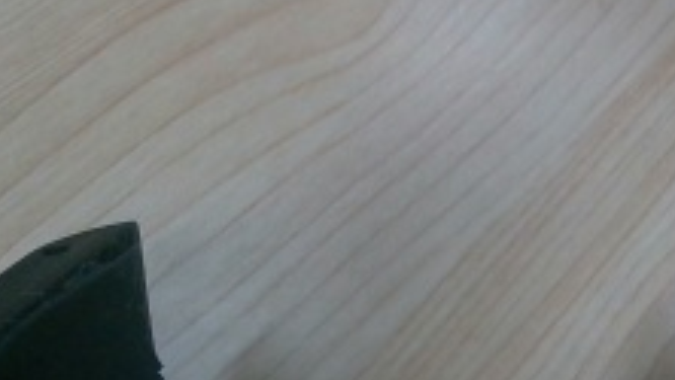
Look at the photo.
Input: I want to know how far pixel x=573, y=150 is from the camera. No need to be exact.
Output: 12 cm
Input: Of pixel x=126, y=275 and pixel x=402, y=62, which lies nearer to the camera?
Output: Pixel x=126, y=275
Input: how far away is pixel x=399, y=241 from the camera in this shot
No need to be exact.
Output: 12 cm
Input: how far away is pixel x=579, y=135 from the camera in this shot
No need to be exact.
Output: 12 cm
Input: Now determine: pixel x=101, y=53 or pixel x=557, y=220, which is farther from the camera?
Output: Pixel x=101, y=53
